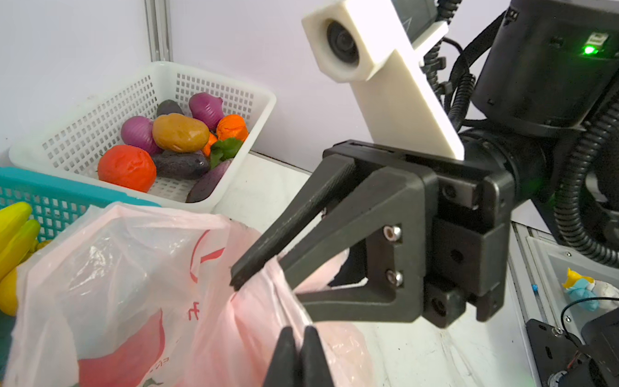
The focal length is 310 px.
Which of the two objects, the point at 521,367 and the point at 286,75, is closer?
the point at 521,367

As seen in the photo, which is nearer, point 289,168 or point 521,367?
point 521,367

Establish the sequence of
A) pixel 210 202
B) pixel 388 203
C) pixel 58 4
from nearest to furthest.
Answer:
pixel 388 203 < pixel 210 202 < pixel 58 4

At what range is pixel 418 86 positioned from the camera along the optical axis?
0.124 metres

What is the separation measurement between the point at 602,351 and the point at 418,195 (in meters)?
0.361

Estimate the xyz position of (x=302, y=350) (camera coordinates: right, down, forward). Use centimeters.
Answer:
(-0.2, 3.8, 8.4)

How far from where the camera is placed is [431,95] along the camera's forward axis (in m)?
0.128

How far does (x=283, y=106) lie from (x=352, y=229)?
0.534m

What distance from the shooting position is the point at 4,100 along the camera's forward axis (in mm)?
382

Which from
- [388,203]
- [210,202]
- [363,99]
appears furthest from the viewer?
[210,202]

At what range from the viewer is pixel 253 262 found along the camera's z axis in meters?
0.135

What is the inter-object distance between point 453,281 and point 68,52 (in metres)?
0.571

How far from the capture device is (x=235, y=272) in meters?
0.133

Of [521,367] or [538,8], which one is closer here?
[538,8]

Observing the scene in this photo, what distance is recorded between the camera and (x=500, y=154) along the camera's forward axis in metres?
0.166

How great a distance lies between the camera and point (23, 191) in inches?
13.13

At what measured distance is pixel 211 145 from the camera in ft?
1.812

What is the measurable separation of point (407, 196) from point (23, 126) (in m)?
0.535

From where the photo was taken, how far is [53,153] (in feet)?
1.349

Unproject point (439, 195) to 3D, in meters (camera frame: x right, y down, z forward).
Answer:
(0.057, 0.000, 0.140)

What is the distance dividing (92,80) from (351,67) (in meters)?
0.544

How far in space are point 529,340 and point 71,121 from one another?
2.320ft

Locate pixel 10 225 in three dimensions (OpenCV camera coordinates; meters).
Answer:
(-0.307, 0.030, 0.311)
